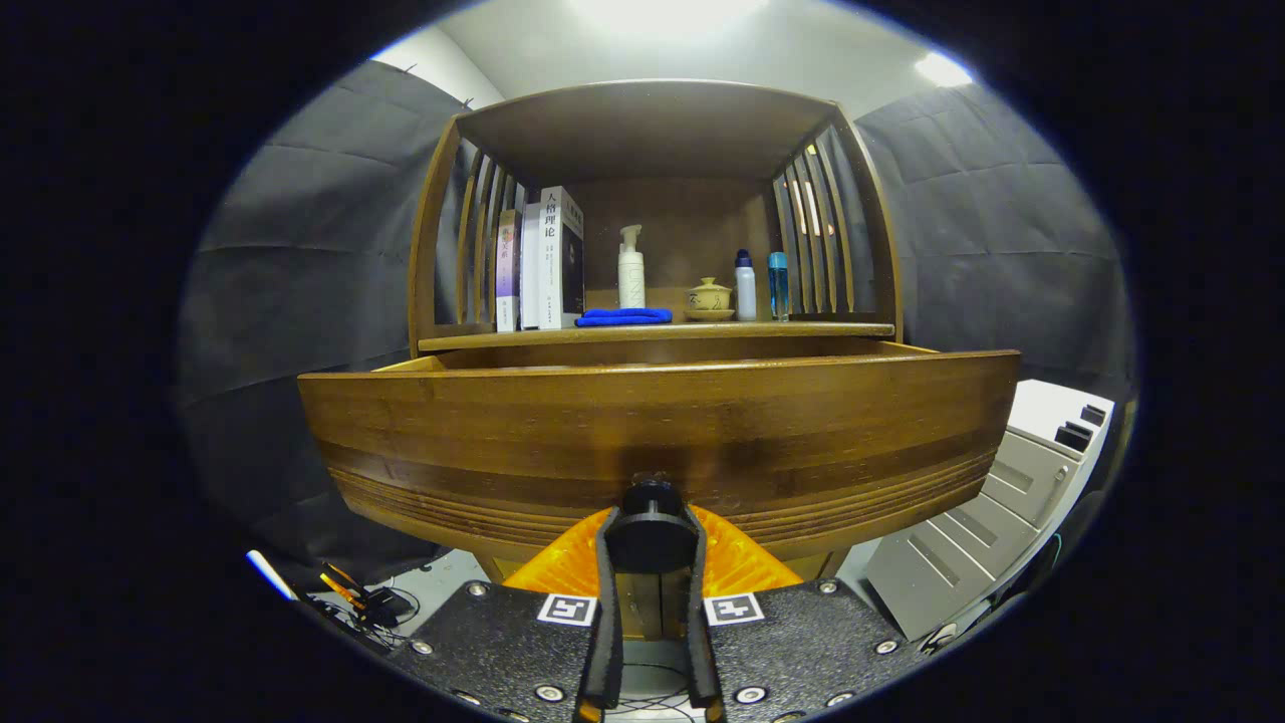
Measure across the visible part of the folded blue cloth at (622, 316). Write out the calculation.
Real span ≈ 14.0 cm
Edge pixels: (579, 318), (671, 315)
Span in the image = √((671 − 579)² + (318 − 315)²) = 92 px
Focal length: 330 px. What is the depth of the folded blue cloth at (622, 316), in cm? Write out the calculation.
Distance from the camera = focal length × real span / span in the image = 330 × 14.0 / 92 = 50.2 cm
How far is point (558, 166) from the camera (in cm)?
49.0
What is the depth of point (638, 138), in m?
0.41
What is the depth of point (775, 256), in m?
0.51
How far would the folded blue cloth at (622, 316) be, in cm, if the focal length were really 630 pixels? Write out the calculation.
Distance from the camera = focal length × real span / span in the image = 630 × 14.0 / 92 = 95.9 cm
